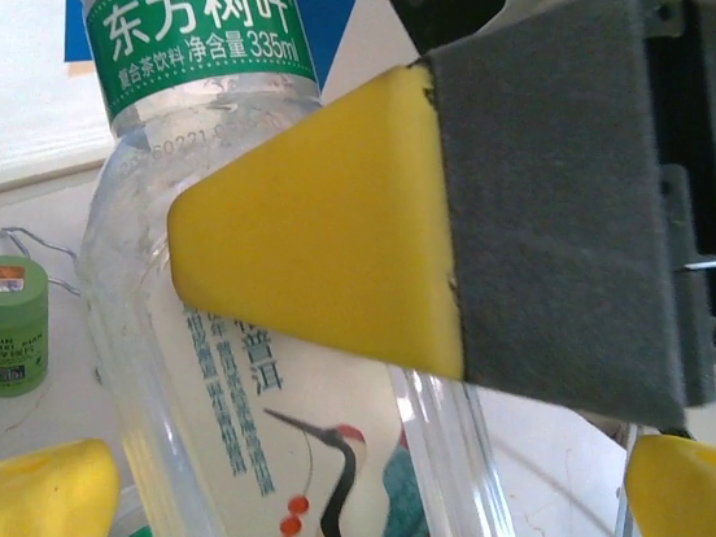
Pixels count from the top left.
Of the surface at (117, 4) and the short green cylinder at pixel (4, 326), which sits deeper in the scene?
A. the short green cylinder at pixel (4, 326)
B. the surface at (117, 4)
A
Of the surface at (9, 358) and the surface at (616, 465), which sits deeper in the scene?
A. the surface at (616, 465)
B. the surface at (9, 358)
A
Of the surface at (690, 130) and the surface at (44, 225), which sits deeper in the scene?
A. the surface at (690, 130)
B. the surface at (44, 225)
B
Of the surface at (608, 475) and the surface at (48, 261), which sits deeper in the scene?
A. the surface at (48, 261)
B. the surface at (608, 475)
B
